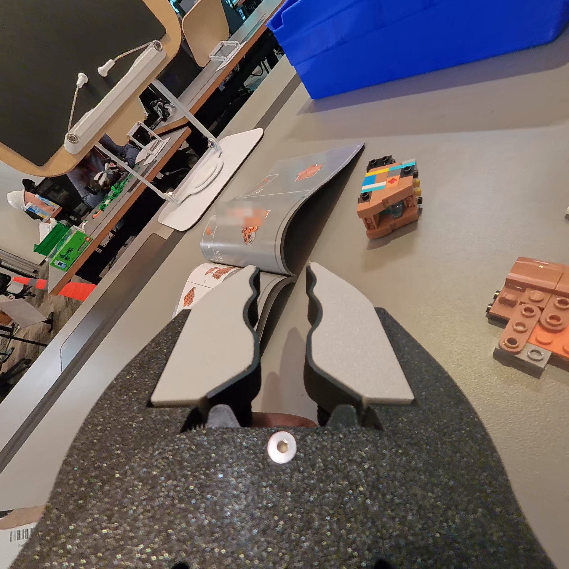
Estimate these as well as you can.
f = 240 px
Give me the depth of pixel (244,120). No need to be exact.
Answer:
The distance from the camera to pixel (244,120) is 0.49 m.
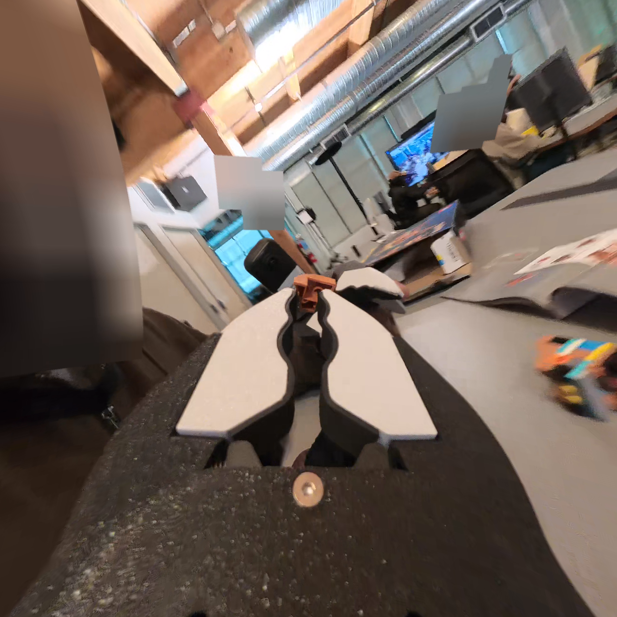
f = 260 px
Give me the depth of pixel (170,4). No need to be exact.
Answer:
The distance from the camera to pixel (170,4) is 2.27 m.
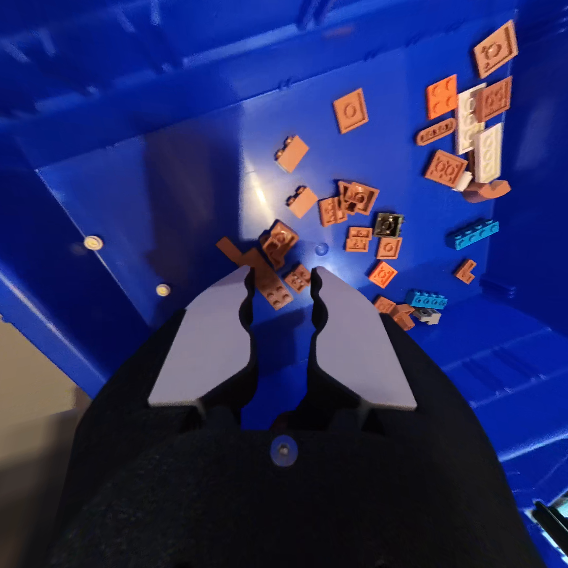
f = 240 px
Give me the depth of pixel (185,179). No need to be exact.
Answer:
The distance from the camera to pixel (185,179) is 0.13 m.
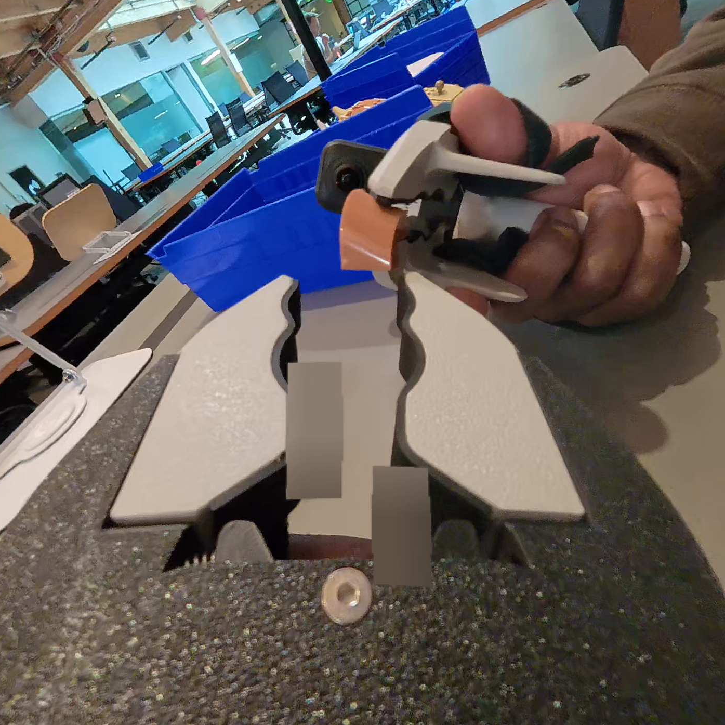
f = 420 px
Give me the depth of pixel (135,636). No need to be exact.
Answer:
The distance from the camera to pixel (135,636) is 0.05 m.
